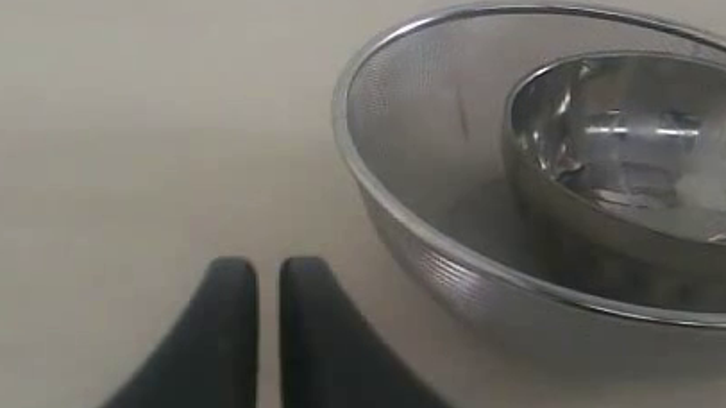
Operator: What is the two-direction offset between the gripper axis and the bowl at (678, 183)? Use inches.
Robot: 6.3 inches to the right, then 3.0 inches down
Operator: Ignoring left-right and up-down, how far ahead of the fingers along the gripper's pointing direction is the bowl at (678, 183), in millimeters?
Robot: 219 millimeters
